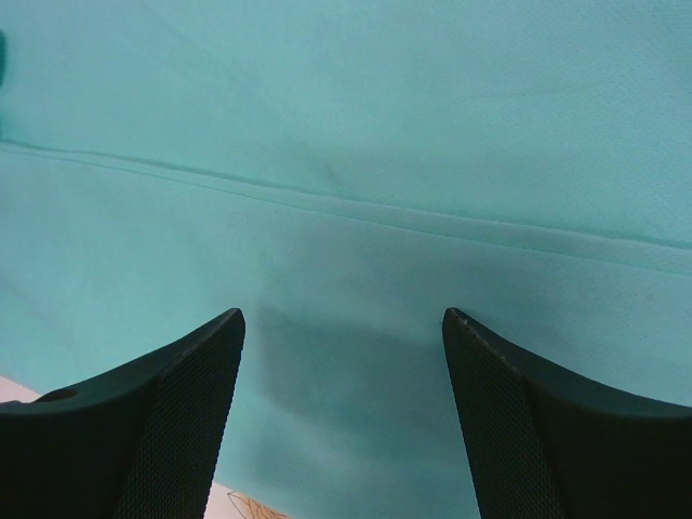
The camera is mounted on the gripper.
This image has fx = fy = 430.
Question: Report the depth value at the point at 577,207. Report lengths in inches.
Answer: 5.5 in

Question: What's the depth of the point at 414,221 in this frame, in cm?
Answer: 15.6 cm

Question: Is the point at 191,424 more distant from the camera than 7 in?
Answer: No

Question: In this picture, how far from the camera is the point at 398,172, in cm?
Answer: 15.7 cm

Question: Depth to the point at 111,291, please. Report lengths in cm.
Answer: 20.2 cm

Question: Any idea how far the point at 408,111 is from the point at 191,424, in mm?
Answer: 124 mm

